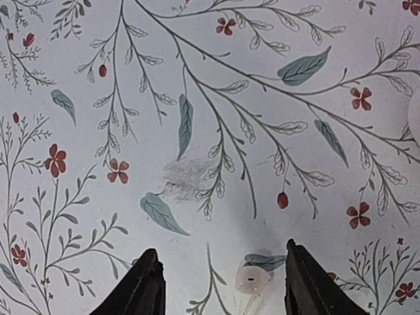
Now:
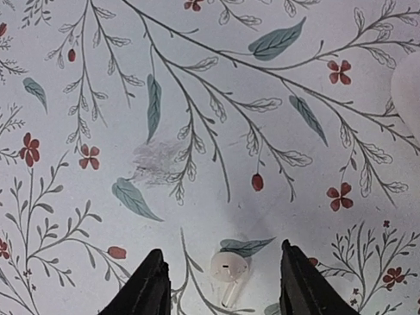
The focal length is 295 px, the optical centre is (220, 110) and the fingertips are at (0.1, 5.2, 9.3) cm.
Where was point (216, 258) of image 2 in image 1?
[241, 272]
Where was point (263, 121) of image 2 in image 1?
[290, 143]
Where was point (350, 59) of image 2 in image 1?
[371, 86]
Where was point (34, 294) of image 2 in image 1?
[50, 303]
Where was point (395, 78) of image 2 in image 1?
[412, 104]
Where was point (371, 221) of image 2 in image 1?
[386, 238]
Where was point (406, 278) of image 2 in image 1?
[417, 293]
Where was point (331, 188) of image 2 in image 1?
[351, 207]
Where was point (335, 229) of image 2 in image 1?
[352, 246]
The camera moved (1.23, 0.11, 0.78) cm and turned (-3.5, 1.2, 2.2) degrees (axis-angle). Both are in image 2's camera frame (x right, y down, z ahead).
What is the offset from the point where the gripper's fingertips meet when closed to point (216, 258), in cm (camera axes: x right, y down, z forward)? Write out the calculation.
Same point in image 1: (241, 272)
Lens distortion: too large to triangulate
Estimated depth ≈ 13.3 cm
Right of the camera ≈ -0.2 cm
Down from the camera ≈ 7.3 cm
From the fingertips = (right, down, depth) - fingertips = (-0.2, 7.3, 13.3) - (0.1, 5.2, 9.3) = (-0.3, 2.1, 4.0) cm
Between the fingers? no
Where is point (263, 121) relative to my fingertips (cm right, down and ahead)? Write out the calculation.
Same point in image 1: (290, 143)
Lens distortion: small
Without the rotation = (290, 143) rotated by (3.5, -1.2, -2.2) degrees = (284, 122)
Shift in x = 284 - 263 = 21 px
Pixels from centre = 284 - 220 = 64 px
Depth = (focal length × move right - pixels from centre × move ahead) / shift = (295 × 1.23 - 64 × 0.78) / 21 = (362.85 - 49.92) / 21 = 312.93 / 21 = 14.9 cm
Right of the camera = (x - centre x) × depth / focal length = (263 - 220) × 14.9 / 295 = 2.2 cm
Down from the camera = (y - centre y) × depth / focal length = (121 - 110) × 14.9 / 295 = 0.6 cm
From the fingertips = (right, down, depth) - fingertips = (2.2, 0.6, 14.9) - (0.1, 5.2, 9.3) = (2.1, -4.6, 5.6) cm
Between the fingers? no
